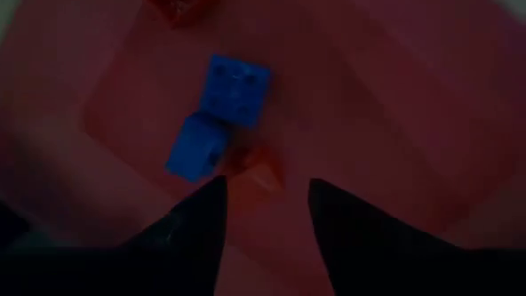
Could you work out how far sideways the hand needs to shift to line up with the small blue block seen at [236, 79]? Measure in cm. Number only. Positive means left. Answer: 1.5
Robot, how far up or down in your own frame do you need to shift to line up with the small blue block seen at [236, 79]? Measure in cm. Number only. Count down as positive. Answer: -3.1
How far is the small blue block seen at [236, 79] from where the picture was taken? Measure in cm. Number only. Answer: 15.0
